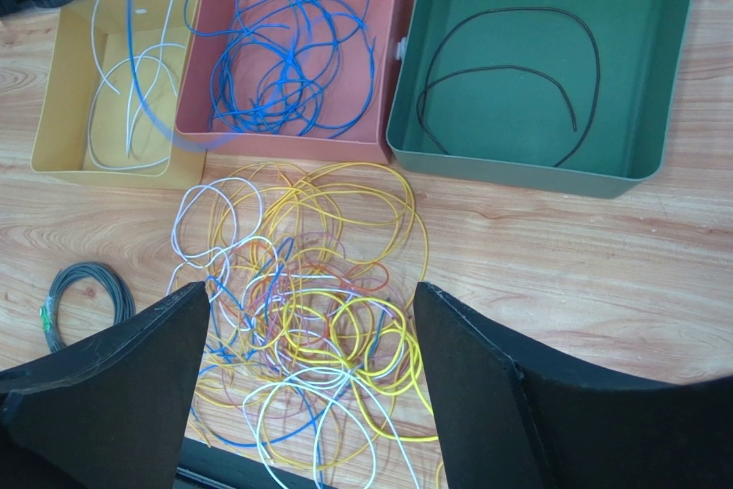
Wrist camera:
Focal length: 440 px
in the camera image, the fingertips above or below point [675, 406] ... above
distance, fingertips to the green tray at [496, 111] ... 11.9 in
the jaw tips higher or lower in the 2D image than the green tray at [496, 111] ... lower
